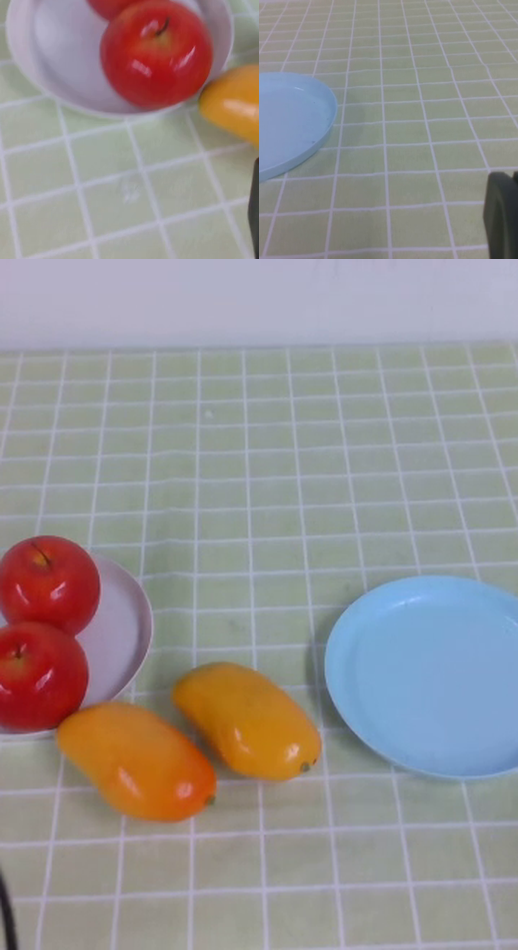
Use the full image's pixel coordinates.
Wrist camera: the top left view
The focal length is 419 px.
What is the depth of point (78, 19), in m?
0.371
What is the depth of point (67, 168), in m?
0.307
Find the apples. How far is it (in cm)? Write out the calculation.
Pixel: (157, 52)
Opposite edges: (104, 70), (209, 35)
Size in the image = sqrt((209 - 104)**2 + (70 - 35)**2) = 111 px
True size ~ 7.6 cm
Distance = focal length * true size / size in the image = 419 * 7.6 / 111 = 28.7 cm
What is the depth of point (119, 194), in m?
0.298
